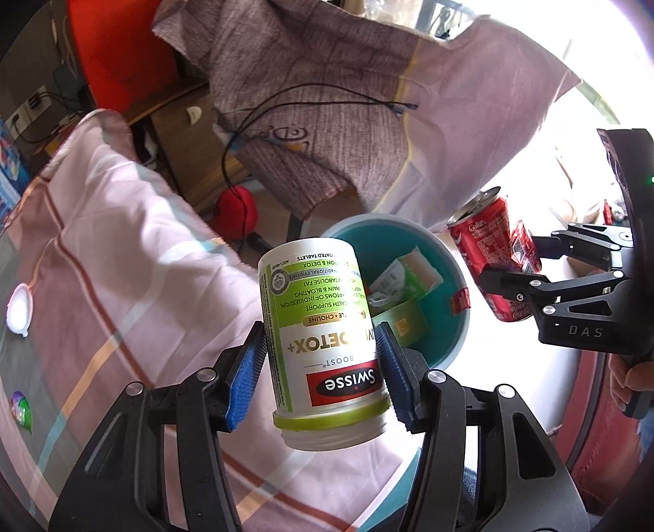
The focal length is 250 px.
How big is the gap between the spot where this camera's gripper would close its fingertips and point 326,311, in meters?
0.036

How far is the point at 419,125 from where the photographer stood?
0.421 meters

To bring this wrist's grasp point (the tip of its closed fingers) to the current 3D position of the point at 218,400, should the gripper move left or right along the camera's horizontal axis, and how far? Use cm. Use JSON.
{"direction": "left", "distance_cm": 3.3}

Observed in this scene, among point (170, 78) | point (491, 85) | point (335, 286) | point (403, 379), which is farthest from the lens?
point (170, 78)

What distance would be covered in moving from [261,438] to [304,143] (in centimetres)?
36.4

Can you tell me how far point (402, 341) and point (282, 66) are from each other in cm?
54.2

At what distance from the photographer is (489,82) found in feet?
1.040

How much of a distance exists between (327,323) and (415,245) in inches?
12.17

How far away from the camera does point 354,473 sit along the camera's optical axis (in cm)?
15.1

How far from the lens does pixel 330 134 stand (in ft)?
1.149

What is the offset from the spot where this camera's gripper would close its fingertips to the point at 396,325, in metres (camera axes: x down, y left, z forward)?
(0.049, -0.108, 0.207)

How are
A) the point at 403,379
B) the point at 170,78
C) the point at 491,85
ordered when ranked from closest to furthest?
the point at 403,379
the point at 491,85
the point at 170,78

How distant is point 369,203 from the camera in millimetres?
405

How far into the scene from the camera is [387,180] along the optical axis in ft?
1.292

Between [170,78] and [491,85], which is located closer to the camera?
[491,85]

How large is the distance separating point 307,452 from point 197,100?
637 millimetres

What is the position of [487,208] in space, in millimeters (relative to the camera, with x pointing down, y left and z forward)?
(-37, -110, 135)

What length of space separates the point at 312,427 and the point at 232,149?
45.9 cm

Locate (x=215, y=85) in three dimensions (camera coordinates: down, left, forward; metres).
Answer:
(-0.316, 0.183, 0.331)

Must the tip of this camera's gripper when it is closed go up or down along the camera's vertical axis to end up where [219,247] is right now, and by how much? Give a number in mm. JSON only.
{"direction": "up", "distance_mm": 53}

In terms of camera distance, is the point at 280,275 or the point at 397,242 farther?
the point at 397,242

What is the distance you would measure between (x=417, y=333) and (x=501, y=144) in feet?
1.347

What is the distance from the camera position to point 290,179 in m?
0.368

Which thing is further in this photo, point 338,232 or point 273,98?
point 273,98

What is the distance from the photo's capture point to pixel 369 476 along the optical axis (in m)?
0.151

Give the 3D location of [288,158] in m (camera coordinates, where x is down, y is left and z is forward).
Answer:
(-0.166, 0.048, 0.362)

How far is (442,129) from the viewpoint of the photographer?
0.451 meters
